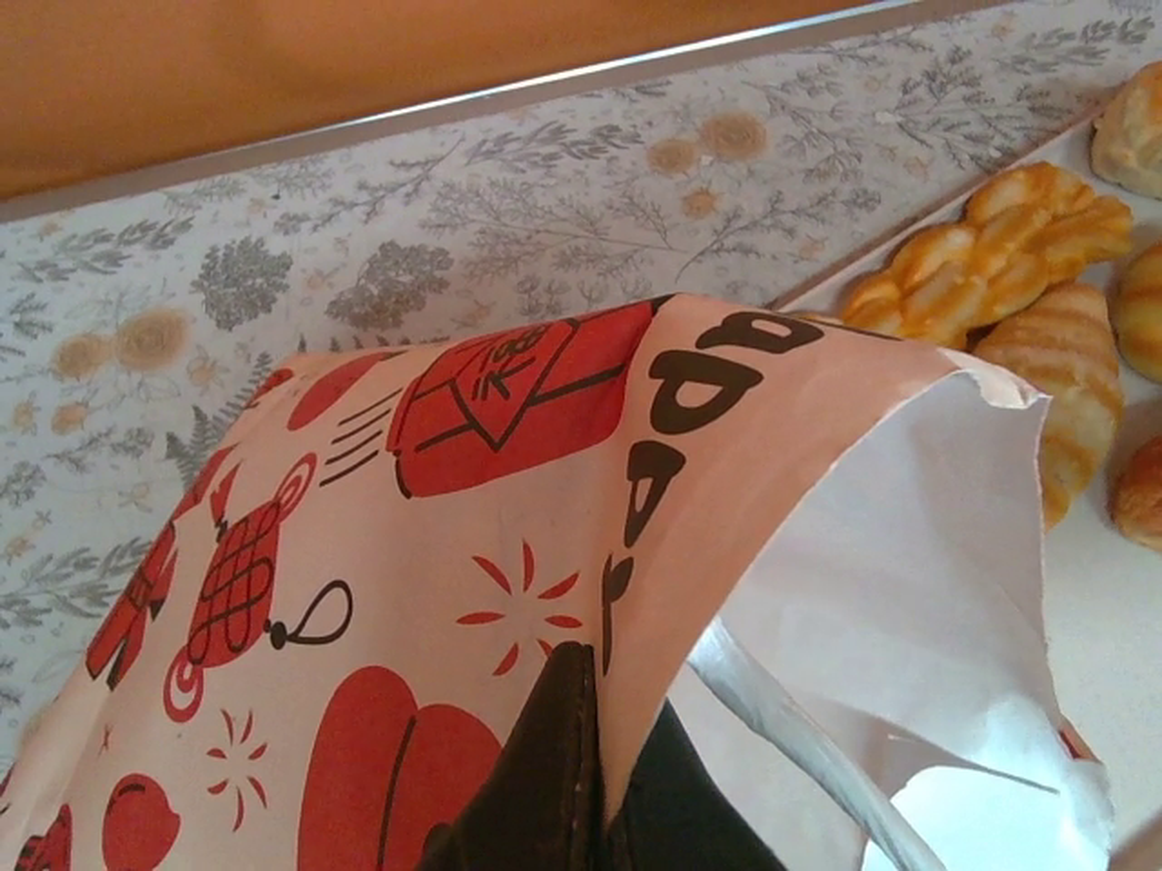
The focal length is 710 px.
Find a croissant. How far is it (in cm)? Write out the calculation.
Location: (1128, 318)
Endpoints: (1136, 258), (1136, 371)
Span in the image = 371 - 258 = 113 px
Real span ~ 5.6 cm
Depth = focal length * real span / span in the image = 710 * 5.6 / 113 = 35.2 cm
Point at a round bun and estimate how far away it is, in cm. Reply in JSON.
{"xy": [1128, 140], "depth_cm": 36.6}
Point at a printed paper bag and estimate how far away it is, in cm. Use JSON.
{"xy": [418, 525], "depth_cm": 14.8}
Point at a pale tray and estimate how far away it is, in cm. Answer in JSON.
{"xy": [1102, 581], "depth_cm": 30.7}
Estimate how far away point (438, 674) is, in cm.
13.0
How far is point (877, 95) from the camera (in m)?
0.430
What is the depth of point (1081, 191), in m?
0.362
